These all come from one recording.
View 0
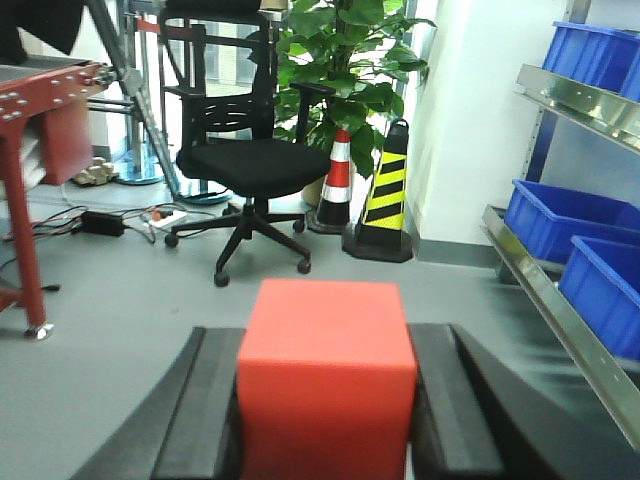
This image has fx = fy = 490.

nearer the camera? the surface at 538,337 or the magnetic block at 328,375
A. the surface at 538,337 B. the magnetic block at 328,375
B
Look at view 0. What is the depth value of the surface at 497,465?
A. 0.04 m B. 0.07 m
B
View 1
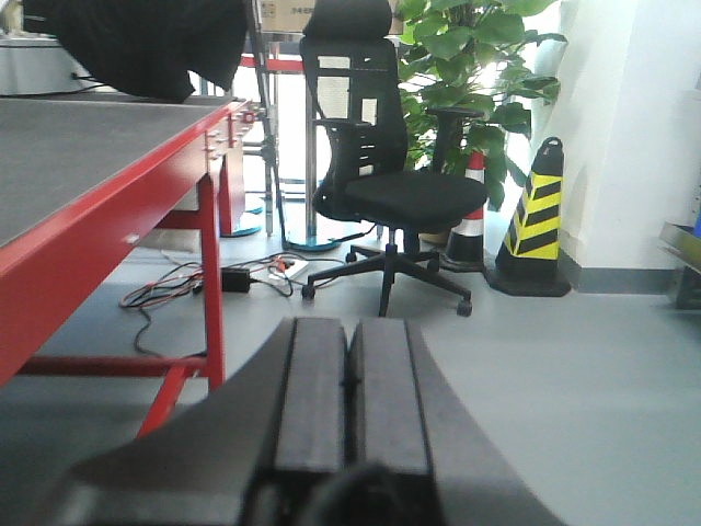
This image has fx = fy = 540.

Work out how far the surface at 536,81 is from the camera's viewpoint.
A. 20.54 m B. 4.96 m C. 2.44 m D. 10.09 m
C
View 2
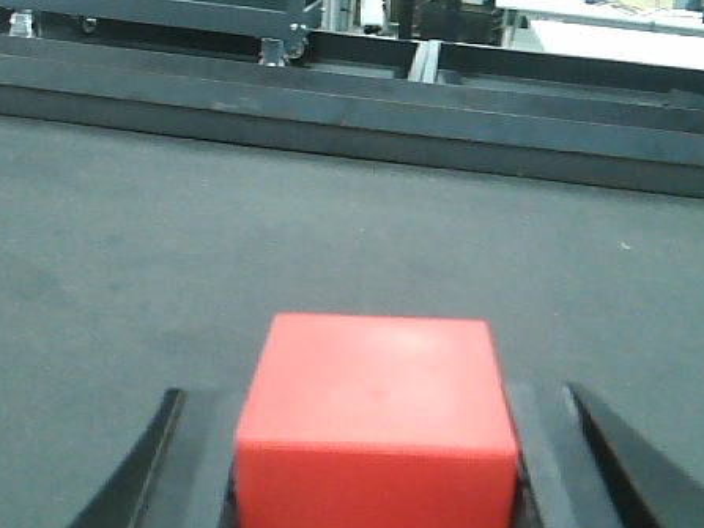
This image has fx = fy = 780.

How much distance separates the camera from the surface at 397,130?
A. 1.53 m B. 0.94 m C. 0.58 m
B
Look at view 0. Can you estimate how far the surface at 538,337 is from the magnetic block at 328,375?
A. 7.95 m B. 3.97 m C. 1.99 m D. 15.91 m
C
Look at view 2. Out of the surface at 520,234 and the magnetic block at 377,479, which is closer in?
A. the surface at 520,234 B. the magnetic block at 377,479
B
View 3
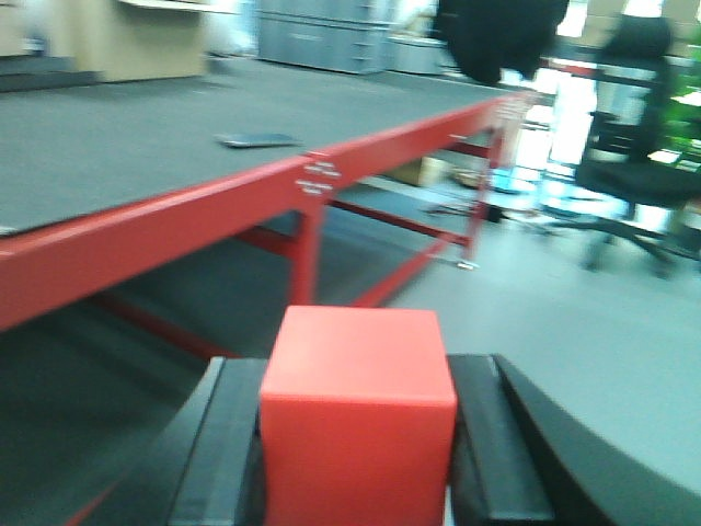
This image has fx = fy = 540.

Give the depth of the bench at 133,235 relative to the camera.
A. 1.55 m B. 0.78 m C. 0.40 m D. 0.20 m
B
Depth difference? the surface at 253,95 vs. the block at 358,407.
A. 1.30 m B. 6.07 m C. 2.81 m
A
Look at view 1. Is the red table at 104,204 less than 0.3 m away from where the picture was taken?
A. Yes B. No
B
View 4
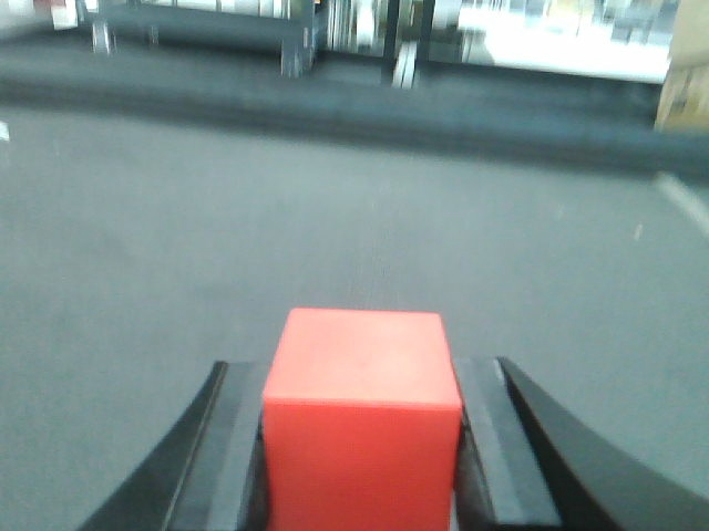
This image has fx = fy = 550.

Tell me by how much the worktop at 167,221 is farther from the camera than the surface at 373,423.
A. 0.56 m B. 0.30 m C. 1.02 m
A
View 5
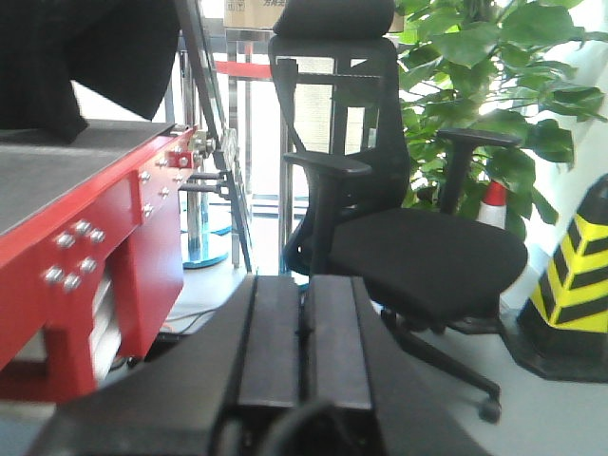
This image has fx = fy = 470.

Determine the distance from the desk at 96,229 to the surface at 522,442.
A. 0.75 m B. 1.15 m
B
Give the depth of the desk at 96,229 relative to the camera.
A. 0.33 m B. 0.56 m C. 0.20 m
B
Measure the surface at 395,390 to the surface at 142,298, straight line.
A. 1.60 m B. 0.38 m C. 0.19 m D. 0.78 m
D
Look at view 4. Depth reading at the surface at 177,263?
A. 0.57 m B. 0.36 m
A
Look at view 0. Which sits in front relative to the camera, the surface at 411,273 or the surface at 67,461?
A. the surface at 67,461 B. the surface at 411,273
A
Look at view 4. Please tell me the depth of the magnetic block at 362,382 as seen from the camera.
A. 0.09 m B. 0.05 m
A
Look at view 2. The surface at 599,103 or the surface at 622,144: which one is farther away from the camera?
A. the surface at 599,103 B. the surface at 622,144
A
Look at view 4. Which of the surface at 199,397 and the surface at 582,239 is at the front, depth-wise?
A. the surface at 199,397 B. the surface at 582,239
A
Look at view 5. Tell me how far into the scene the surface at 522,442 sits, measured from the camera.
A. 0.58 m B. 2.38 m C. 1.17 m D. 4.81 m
C
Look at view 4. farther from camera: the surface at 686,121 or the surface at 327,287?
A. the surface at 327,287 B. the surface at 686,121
B
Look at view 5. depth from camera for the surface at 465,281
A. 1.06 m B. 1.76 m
A
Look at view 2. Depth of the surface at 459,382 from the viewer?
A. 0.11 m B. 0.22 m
A
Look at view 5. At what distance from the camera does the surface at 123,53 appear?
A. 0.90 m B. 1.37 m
A
